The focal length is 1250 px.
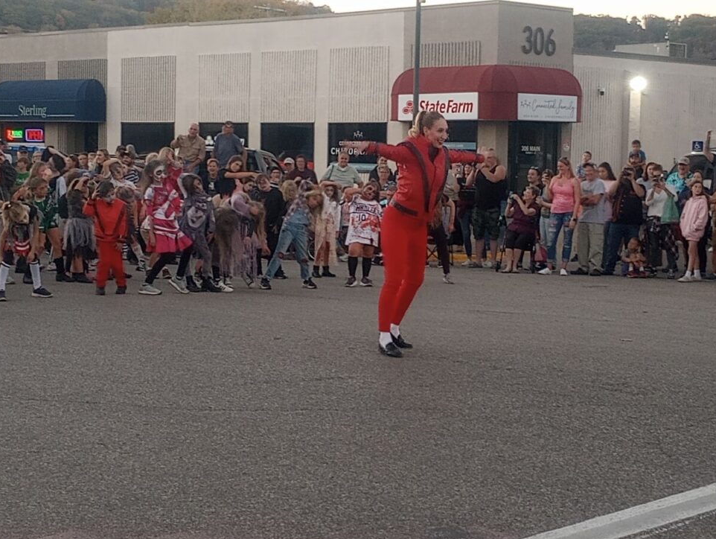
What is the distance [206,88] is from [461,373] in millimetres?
37023

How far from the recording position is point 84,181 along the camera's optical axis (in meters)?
16.7

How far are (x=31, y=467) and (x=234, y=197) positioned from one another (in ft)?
33.2

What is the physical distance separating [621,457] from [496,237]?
13.7 meters

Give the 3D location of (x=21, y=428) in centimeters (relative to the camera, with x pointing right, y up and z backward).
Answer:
(-202, -95, -746)

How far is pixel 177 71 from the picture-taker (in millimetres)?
45842

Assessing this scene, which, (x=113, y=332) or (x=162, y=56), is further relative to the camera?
(x=162, y=56)

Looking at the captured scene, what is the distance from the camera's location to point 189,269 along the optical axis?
16.0 m

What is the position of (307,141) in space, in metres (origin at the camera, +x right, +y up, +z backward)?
(-1.75, 4.41, -42.75)

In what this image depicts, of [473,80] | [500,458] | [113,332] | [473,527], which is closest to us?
[473,527]

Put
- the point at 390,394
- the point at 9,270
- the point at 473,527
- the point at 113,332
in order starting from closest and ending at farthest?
the point at 473,527 < the point at 390,394 < the point at 113,332 < the point at 9,270

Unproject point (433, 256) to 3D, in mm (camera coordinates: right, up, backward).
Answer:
(1277, 220, -21066)

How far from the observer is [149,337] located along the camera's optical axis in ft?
37.0

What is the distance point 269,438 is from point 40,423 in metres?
1.47

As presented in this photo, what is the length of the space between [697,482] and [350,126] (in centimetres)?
3560

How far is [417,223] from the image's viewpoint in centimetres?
1008

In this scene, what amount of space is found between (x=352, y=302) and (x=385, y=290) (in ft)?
15.1

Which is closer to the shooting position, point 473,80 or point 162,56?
point 473,80

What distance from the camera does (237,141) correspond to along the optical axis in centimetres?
2434

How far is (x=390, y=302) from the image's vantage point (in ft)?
33.0

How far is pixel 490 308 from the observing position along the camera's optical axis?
560 inches

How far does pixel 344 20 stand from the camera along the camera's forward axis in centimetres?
4092

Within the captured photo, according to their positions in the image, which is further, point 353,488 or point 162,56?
point 162,56
